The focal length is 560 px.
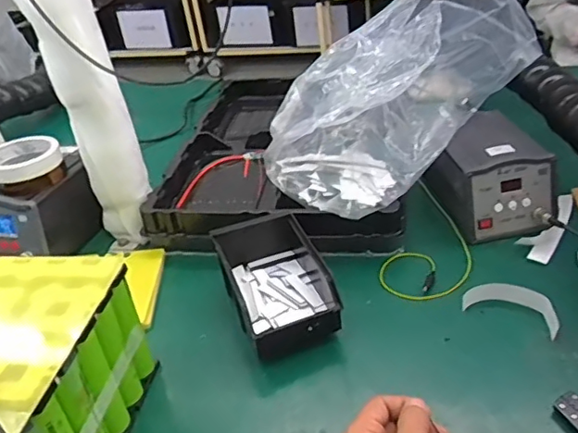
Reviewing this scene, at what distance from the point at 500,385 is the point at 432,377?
70 mm

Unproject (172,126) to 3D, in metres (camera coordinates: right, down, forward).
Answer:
(-0.236, -0.185, 1.169)

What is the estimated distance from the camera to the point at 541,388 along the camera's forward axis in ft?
1.769

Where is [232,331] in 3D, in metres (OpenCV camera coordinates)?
(-0.063, 0.130, 0.636)

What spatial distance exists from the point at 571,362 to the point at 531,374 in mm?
44

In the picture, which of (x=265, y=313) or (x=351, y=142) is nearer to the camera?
(x=265, y=313)

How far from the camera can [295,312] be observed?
0.623 meters

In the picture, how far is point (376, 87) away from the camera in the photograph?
602 mm

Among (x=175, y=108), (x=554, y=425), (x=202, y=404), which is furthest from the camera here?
(x=175, y=108)

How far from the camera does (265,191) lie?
0.778m

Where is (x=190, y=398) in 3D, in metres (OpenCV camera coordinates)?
(-0.098, 0.183, 0.569)

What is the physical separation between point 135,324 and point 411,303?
0.996 feet

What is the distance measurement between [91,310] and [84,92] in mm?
310

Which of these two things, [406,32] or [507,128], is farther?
[507,128]

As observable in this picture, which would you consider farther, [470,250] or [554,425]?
[470,250]

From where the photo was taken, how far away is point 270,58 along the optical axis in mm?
2877

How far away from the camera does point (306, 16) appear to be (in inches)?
102.26

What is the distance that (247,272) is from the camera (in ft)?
2.251

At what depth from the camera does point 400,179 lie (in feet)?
2.314

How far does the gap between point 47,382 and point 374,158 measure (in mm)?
505

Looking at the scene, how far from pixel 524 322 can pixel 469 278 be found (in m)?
0.084

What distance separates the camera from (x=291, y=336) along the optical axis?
0.581m

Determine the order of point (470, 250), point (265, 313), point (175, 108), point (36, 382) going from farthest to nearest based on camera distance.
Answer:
point (175, 108) > point (470, 250) > point (265, 313) > point (36, 382)
